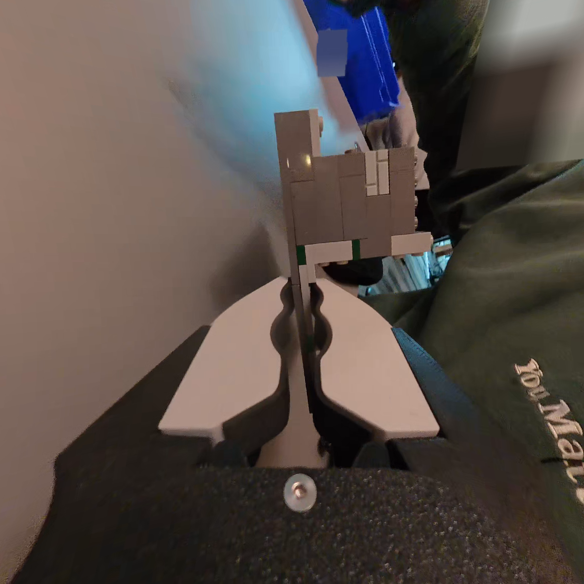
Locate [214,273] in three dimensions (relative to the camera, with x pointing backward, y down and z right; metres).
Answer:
(-0.182, -0.011, -0.049)

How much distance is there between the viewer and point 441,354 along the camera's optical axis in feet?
0.739

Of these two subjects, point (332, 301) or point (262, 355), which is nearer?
point (262, 355)

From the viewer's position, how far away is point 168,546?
42 millimetres

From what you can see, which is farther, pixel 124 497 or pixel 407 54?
pixel 407 54

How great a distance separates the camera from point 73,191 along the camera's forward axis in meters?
0.131

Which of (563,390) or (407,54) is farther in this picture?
(407,54)

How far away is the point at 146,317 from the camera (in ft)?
0.467

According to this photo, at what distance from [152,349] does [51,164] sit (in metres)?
0.091

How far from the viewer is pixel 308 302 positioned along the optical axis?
120 millimetres

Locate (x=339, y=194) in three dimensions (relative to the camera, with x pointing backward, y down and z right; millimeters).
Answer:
(-109, -38, 19)

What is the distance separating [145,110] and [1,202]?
9.7 centimetres

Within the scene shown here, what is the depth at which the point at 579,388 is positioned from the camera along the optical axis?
0.165 meters

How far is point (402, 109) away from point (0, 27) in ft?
3.257

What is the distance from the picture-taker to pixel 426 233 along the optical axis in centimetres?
11.2

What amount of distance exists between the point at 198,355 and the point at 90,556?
1.82 inches

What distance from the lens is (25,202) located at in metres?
0.117

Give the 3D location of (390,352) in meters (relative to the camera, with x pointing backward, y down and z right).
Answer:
(-0.083, 0.018, 0.030)

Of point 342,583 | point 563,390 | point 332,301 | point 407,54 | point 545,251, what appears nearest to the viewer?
point 342,583

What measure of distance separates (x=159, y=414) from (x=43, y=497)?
0.255 feet

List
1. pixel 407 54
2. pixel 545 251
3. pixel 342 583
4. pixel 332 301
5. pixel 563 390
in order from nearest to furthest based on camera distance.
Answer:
pixel 342 583 < pixel 332 301 < pixel 563 390 < pixel 545 251 < pixel 407 54

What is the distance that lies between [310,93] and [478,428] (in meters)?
0.440

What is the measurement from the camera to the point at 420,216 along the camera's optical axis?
2.392 feet
